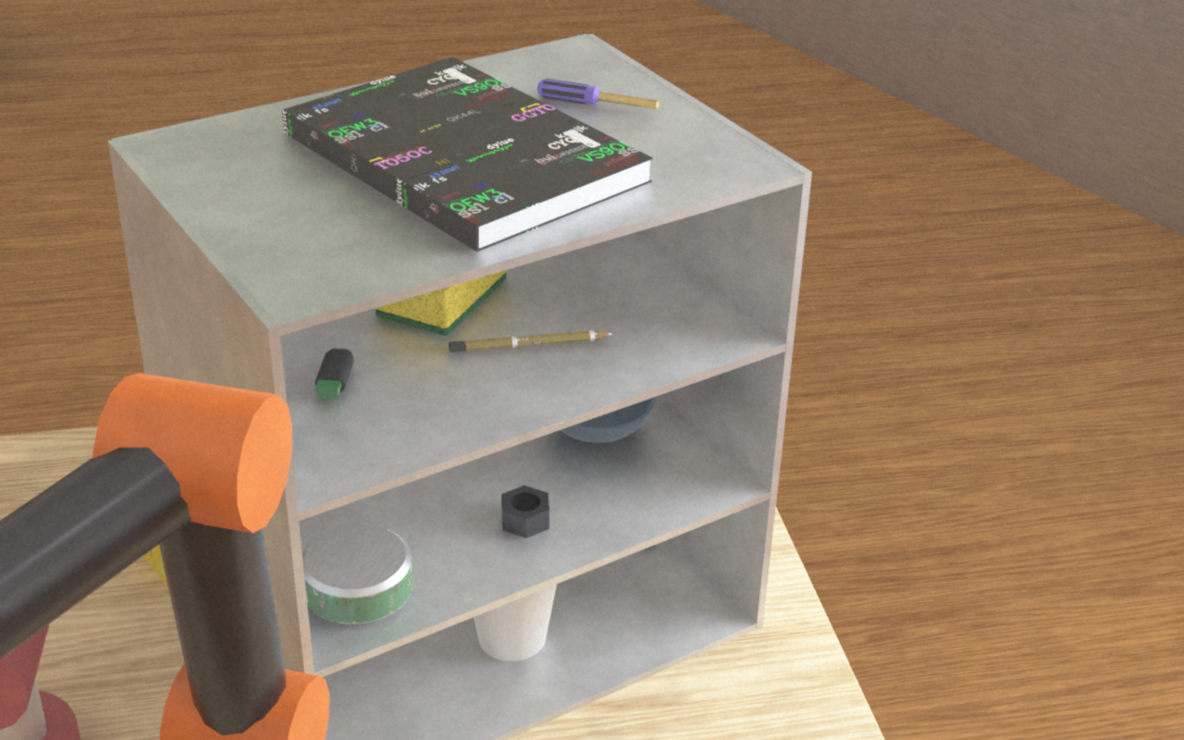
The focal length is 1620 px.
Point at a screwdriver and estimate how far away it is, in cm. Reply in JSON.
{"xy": [587, 94], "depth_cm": 129.3}
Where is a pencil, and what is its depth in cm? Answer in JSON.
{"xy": [526, 340], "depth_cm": 127.5}
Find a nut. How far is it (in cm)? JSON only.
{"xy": [525, 511], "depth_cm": 131.2}
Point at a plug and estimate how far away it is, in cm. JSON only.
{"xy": [334, 373], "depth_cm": 121.7}
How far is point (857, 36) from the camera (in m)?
4.259
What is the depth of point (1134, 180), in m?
3.679
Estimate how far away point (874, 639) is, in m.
2.515
